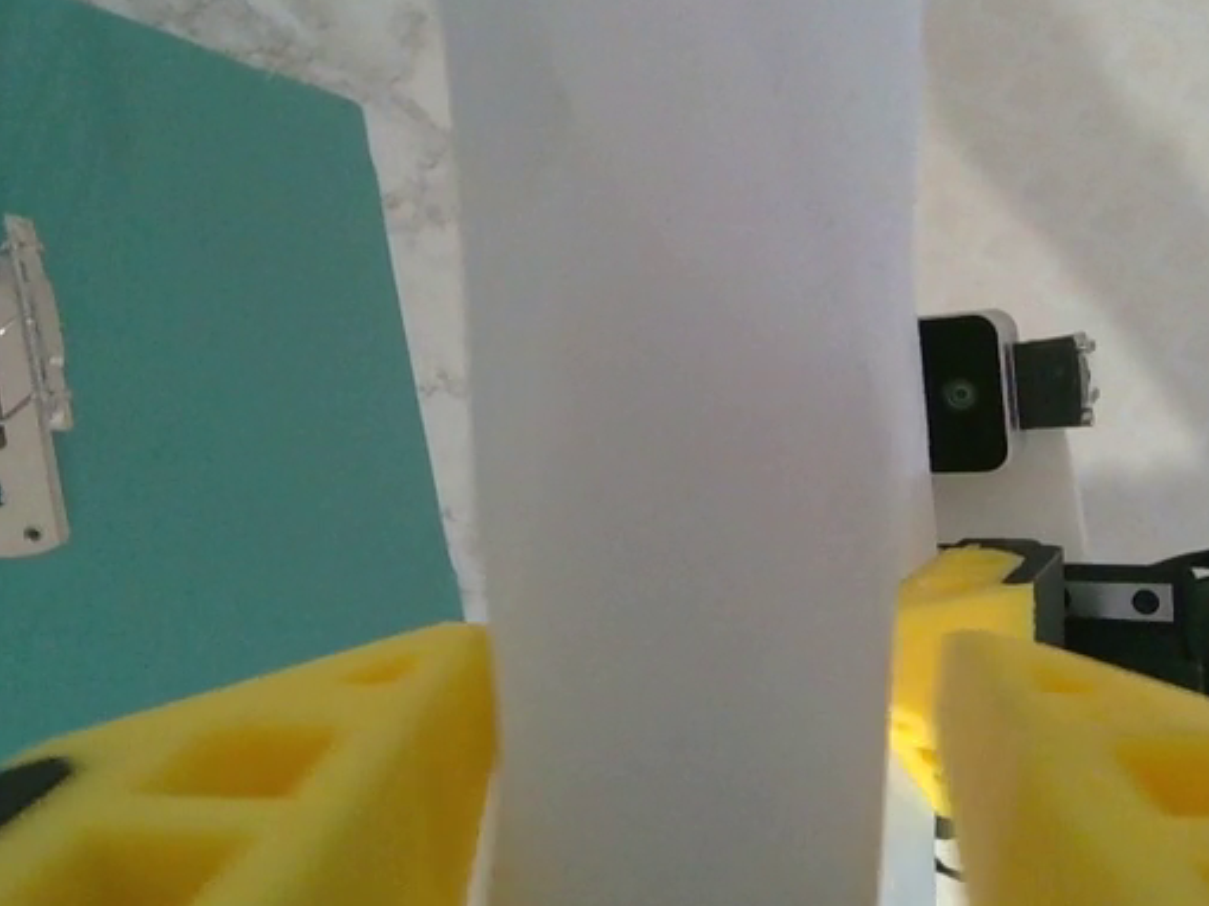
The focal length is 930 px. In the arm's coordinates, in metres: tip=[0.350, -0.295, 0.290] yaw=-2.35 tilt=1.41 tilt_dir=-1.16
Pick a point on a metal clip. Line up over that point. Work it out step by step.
Metal clip: pixel (10, 347)
Going straight down, the gripper lands at: (719, 674)
Error right in the image ~ 0.032 m (measured parallel to the ground, though from here the point appears left of the landing spot)
Error up in the image ~ 0.155 m
Image right, in the arm's axes = (cos(yaw), sin(yaw)) = (cos(-2.35), sin(-2.35)) = (-0.703, -0.711)
Image up, in the arm's axes = (-sin(yaw), cos(yaw)) = (0.711, -0.703)
Move = error right * image right + error up * image up = 0.032 * (-0.703, -0.711) + 0.155 * (0.711, -0.703) = (0.088, -0.132) m
Goal = tip + move = (0.350, -0.295) + (0.088, -0.132) = (0.438, -0.427) m
Distance to move = sqrt(0.088**2 + (-0.132)**2) = 0.159 m
Lined up already (within 0.02 m)? 0.159 >= 0.02, so no
